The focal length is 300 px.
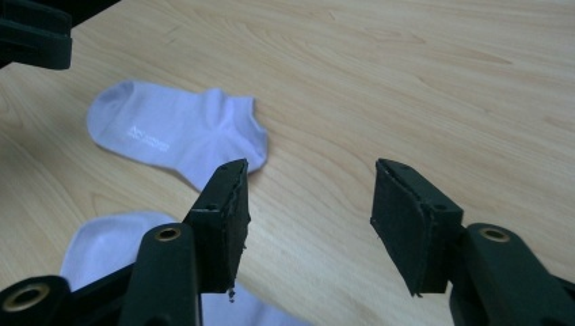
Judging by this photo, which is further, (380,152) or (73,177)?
(73,177)

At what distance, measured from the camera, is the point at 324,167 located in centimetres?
20.7

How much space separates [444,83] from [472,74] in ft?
0.085

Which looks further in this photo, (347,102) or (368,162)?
(347,102)

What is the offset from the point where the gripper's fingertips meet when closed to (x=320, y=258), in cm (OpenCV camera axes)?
(1.1, 4.9, 5.7)

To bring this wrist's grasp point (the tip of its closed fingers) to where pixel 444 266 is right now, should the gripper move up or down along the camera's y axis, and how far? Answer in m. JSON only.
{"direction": "down", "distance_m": 0.019}

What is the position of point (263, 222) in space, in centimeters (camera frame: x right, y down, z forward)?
(-1.5, 3.8, 18.8)

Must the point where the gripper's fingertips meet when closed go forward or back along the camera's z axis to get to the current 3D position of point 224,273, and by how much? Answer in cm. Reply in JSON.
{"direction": "back", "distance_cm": 3.8}

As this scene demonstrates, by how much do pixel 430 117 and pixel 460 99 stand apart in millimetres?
31

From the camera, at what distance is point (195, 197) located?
207 mm

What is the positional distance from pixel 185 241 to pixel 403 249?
5.9cm

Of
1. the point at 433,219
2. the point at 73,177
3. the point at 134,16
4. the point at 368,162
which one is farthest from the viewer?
the point at 134,16

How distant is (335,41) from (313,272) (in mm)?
225

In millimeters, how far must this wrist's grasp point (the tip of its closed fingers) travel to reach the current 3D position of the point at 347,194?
86

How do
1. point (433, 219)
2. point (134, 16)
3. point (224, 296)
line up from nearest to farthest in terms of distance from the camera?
point (433, 219)
point (224, 296)
point (134, 16)

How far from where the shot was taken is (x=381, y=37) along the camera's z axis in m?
0.286

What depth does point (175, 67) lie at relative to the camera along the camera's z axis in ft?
1.006

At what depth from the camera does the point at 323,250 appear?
0.172 m

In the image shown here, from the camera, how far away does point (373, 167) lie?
0.660ft

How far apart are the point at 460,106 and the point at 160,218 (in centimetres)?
23.1

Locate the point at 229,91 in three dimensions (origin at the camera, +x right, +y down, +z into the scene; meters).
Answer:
(-0.052, -0.065, 0.270)

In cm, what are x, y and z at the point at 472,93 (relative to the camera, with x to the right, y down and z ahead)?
(14.4, -5.4, 22.8)

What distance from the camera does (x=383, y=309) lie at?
0.493 ft

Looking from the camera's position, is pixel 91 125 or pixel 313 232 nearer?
pixel 313 232

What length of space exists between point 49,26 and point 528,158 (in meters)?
0.361

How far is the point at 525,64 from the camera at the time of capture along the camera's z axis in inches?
9.36

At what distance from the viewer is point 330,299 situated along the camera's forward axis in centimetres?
15.7
